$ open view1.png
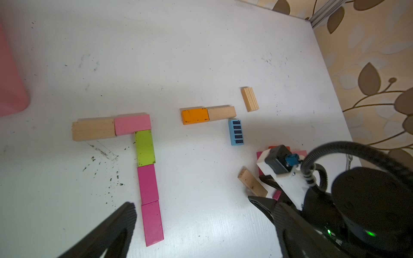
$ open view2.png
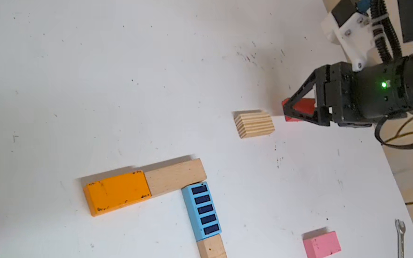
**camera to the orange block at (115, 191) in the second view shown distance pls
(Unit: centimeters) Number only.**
29.2

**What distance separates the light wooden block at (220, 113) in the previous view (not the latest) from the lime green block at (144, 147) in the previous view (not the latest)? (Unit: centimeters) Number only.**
17.8

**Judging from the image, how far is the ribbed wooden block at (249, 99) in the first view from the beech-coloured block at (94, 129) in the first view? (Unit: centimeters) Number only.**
34.0

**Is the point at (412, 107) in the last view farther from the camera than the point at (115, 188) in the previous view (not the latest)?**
yes

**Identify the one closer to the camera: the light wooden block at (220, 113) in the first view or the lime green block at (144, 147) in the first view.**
lime green block

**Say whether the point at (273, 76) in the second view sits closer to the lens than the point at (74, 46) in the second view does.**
no

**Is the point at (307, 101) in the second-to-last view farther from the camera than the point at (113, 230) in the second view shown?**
yes

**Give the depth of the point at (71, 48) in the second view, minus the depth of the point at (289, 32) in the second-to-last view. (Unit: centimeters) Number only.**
-20.3

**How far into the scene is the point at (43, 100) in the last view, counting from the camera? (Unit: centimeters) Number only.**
30.8

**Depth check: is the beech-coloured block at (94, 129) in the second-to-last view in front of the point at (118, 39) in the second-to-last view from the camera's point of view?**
yes

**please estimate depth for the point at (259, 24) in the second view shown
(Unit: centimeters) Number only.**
57.3

